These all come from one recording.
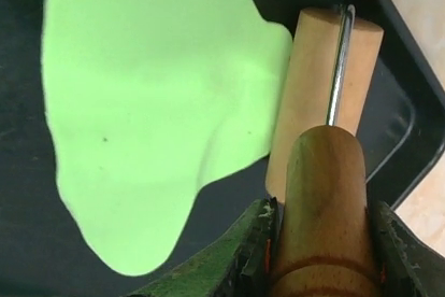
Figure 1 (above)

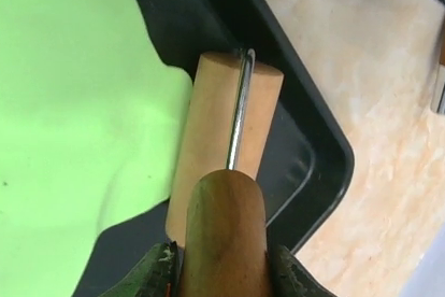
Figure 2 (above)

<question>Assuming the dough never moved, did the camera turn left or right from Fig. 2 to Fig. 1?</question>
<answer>left</answer>
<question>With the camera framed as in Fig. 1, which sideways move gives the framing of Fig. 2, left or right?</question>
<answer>right</answer>
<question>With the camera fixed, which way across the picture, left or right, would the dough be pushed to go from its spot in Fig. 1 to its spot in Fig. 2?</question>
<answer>left</answer>
